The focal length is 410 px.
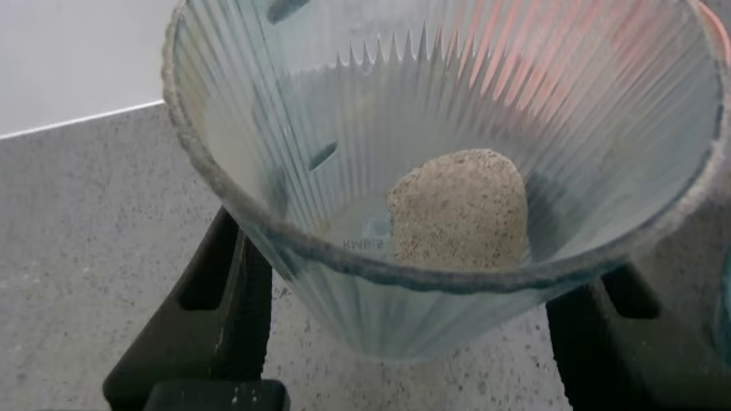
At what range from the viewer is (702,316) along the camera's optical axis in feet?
0.800

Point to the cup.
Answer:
[450, 143]

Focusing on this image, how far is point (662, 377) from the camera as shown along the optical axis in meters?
0.067

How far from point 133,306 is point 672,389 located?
1.182ft

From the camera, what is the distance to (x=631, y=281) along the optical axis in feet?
0.276

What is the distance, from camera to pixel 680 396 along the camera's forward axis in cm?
6.4

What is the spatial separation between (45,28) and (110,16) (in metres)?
0.064

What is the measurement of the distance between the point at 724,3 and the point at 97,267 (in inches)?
23.49

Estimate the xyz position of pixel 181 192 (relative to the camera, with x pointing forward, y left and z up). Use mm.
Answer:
(379, 173, 12)

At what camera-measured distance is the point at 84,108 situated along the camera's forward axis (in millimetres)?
451

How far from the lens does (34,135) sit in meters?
0.469

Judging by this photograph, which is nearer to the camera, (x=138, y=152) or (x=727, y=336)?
(x=727, y=336)

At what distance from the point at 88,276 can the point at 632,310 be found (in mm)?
406

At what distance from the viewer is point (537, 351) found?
25.4cm

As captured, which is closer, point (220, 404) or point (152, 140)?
point (220, 404)

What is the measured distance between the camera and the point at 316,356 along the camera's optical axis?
28.1cm

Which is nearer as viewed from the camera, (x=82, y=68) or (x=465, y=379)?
(x=465, y=379)

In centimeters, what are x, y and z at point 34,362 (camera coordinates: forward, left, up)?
(32.2, 26.5, -12.6)
